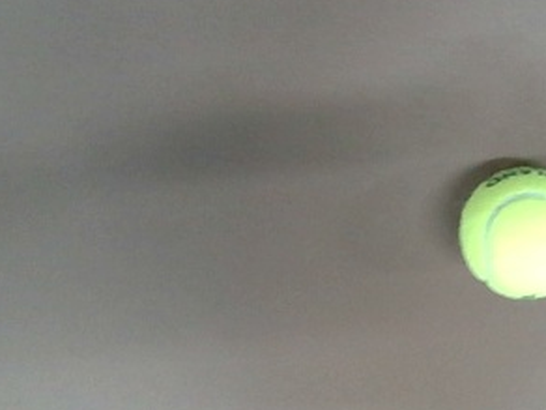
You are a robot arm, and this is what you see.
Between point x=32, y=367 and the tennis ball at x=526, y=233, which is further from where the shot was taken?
point x=32, y=367
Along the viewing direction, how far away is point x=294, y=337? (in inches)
18.1in
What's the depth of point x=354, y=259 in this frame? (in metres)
0.424m
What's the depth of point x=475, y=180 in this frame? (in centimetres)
38.6cm
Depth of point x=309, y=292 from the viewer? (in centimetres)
44.1cm
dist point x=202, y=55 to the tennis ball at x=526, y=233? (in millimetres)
186mm
